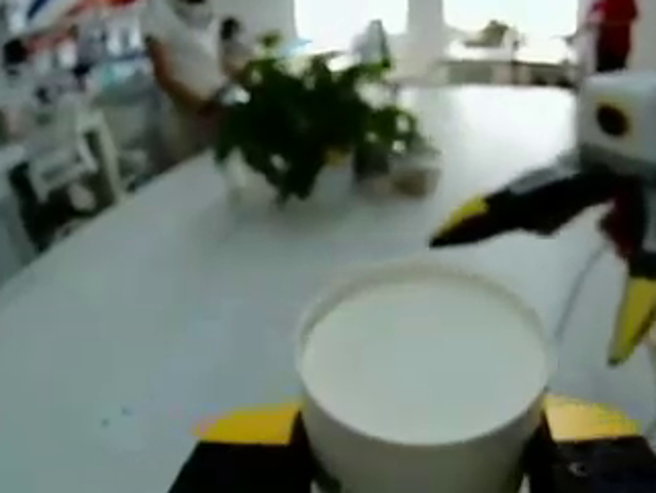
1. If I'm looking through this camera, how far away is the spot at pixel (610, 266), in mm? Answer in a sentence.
Looking through the camera, the spot at pixel (610, 266) is about 553 mm away.
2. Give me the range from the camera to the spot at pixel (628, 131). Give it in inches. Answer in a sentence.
Along the camera's viewing axis, the spot at pixel (628, 131) is 8.3 in out.
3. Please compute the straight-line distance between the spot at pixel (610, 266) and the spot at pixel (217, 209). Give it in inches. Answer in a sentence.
The spot at pixel (217, 209) lies at a distance from the spot at pixel (610, 266) of about 30.6 in.
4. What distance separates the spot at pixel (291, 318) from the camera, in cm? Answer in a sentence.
The camera sees the spot at pixel (291, 318) at a depth of 58.7 cm.
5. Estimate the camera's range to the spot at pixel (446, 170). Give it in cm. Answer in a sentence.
From the viewpoint of this photo, the spot at pixel (446, 170) is 95.6 cm away.
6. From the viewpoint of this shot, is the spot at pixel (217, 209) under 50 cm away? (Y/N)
N
